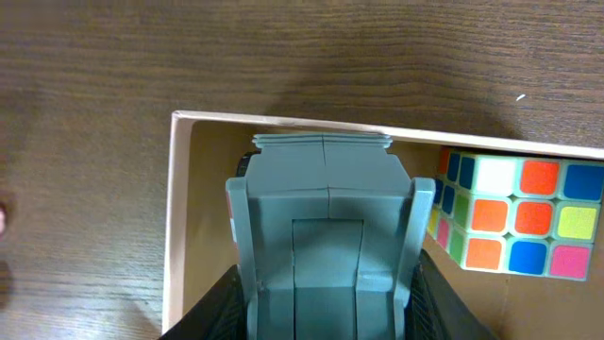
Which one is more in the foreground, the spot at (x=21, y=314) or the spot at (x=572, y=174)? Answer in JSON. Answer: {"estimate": "spot at (x=572, y=174)"}
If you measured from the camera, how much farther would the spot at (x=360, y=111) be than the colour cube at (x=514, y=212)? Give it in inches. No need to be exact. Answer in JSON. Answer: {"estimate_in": 2}
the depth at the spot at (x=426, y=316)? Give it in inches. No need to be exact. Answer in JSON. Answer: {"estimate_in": 3}
